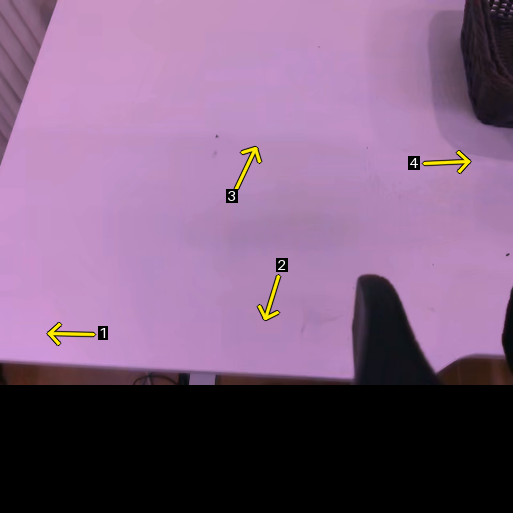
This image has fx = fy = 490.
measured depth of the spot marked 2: 16.8 inches.
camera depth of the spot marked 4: 19.6 inches.
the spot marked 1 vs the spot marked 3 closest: The spot marked 1.
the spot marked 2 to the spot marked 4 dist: 10.2 inches.
